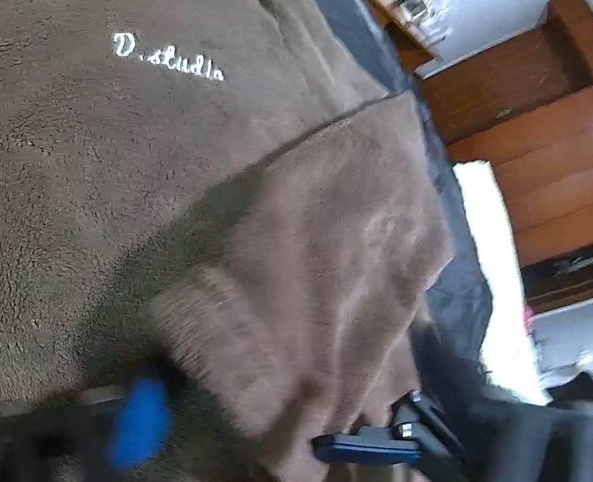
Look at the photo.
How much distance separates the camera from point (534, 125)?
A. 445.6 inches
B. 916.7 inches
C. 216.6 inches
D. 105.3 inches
D. 105.3 inches

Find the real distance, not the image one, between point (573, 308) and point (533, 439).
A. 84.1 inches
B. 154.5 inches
B. 154.5 inches

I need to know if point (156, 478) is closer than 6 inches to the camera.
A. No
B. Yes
B. Yes

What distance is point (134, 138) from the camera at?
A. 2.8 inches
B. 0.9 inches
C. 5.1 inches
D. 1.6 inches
C. 5.1 inches

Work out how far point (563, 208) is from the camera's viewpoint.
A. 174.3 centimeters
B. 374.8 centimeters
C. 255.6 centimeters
C. 255.6 centimeters

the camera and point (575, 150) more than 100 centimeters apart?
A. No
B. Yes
B. Yes

